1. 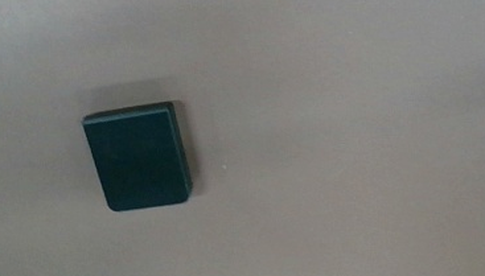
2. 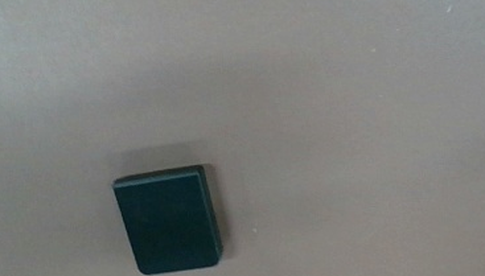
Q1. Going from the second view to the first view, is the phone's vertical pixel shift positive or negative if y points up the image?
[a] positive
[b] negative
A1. [a] positive

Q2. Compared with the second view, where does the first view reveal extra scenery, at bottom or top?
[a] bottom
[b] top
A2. [a] bottom

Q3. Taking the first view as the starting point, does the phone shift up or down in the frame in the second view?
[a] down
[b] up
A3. [a] down

